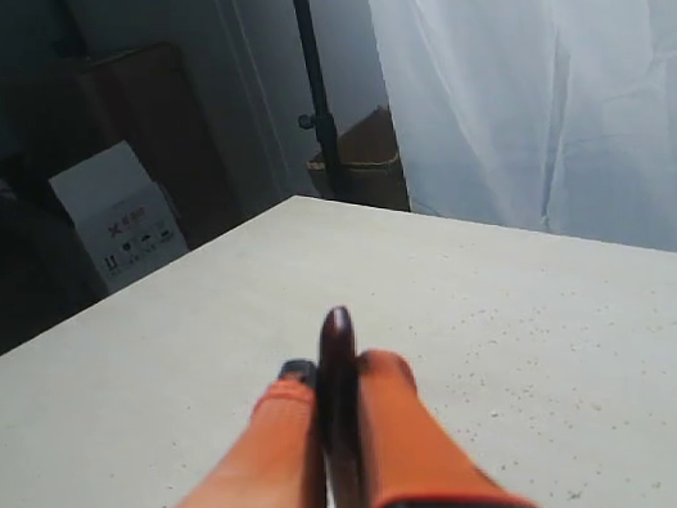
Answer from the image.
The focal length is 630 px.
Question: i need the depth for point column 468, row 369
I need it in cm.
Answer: 39.9 cm

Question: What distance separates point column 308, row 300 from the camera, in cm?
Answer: 53.2 cm

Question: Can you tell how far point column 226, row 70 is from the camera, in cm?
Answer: 146.3 cm

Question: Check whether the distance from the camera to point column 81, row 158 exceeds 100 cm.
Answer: yes

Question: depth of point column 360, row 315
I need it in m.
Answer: 0.488 m

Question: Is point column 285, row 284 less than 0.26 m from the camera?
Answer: no

